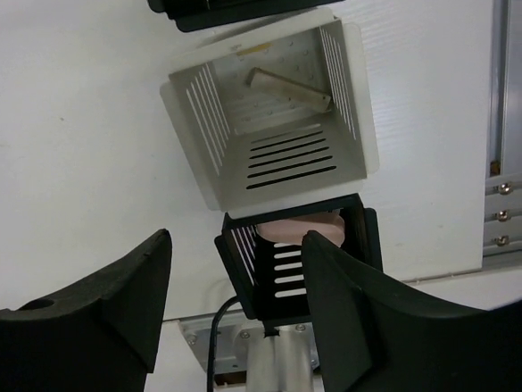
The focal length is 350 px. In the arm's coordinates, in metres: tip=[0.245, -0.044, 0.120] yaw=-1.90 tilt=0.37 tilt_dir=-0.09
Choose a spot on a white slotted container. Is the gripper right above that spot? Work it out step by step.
White slotted container: at (263, 154)
Going straight down, the gripper lands at: (248, 159)
Offset right in the image ≈ 0.008 m
Offset up in the image ≈ -0.002 m
Image right, in the arm's axes = (cos(yaw), sin(yaw)) = (cos(-1.90), sin(-1.90)) = (-0.323, -0.946)
Image up, in the arm's axes = (-sin(yaw), cos(yaw)) = (0.946, -0.323)
Move = offset right * image right + offset up * image up = 0.008 * (-0.323, -0.946) + (-0.002) * (0.946, -0.323) = (-0.004, -0.007) m
Goal = tip + move = (0.245, -0.044) + (-0.004, -0.007) = (0.241, -0.051) m
Length of the move = sqrt((-0.004)^2 + (-0.007)^2) = 0.008 m
Lined up (within 0.02 m)? 0.008 < 0.02, so yes
